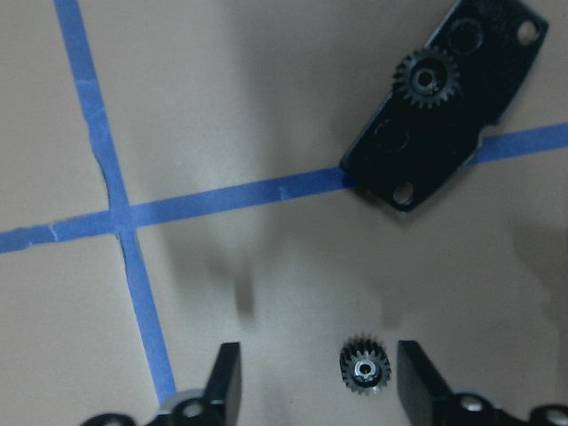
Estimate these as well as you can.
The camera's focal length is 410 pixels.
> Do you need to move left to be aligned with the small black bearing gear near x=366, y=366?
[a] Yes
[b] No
b
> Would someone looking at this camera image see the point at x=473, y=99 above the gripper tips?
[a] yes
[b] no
a
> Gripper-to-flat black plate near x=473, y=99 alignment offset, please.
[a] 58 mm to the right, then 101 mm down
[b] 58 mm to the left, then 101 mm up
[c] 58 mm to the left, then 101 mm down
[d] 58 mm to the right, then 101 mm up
d
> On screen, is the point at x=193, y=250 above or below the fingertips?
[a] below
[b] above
b
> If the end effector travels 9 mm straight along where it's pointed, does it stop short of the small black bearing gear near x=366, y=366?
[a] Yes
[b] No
a
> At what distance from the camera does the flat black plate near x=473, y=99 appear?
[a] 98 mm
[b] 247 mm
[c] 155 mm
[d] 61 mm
c
